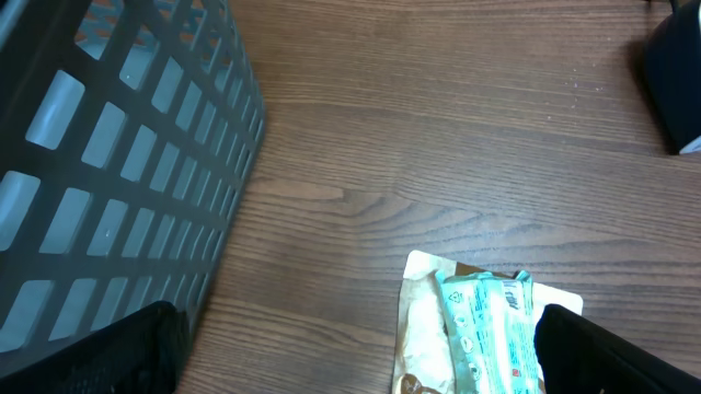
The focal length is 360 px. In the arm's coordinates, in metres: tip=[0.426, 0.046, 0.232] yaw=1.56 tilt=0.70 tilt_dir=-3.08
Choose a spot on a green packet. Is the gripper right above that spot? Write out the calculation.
Green packet: at (487, 301)
Spot straight below the gripper: (366, 297)
Offset right in the image ≈ 0.097 m
Offset up in the image ≈ -0.002 m
Image right, in the arm's axes = (cos(yaw), sin(yaw)) = (cos(1.56), sin(1.56)) = (0.011, 1.000)
Image up, in the arm's axes = (-sin(yaw), cos(yaw)) = (-1.000, 0.011)
Move = offset right × image right + offset up × image up = 0.097 × (0.011, 1.000) + (-0.002) × (-1.000, 0.011) = (0.003, 0.097) m
Goal = tip + move = (0.426, 0.046) + (0.003, 0.097) = (0.429, 0.143) m
Length of the move = √(0.003² + 0.097²) = 0.097 m
Lined up (within 0.02 m)? 0.097 ≥ 0.02, so no
